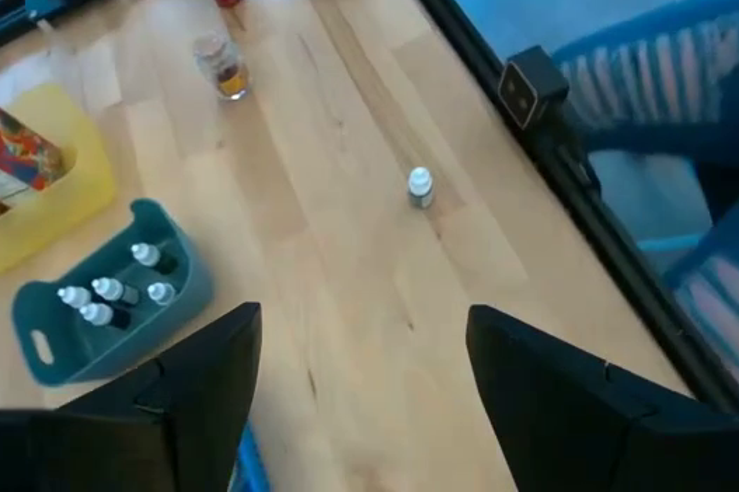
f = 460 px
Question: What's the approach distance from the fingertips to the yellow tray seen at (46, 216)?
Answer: 31.2 cm.

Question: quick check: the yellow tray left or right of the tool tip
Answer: Left.

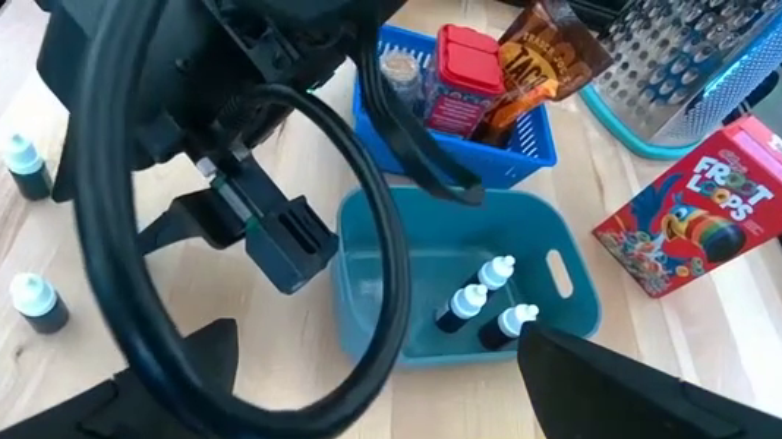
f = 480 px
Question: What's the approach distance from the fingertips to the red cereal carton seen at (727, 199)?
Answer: 20.6 cm.

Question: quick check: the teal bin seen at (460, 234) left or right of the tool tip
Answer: Right.

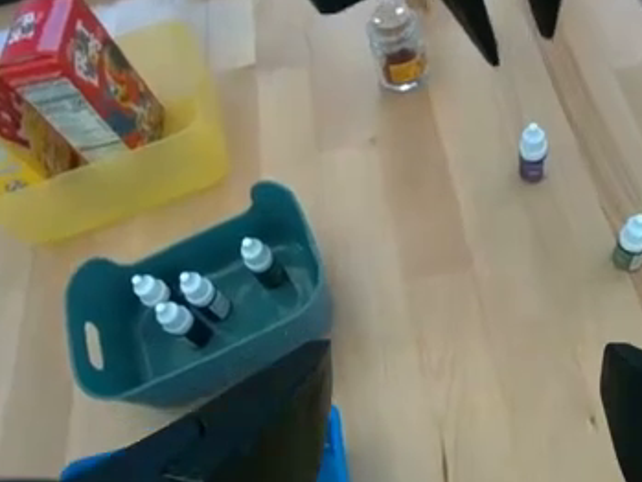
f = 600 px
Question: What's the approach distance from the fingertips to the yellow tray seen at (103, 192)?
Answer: 32.2 cm.

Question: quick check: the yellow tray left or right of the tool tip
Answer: Left.

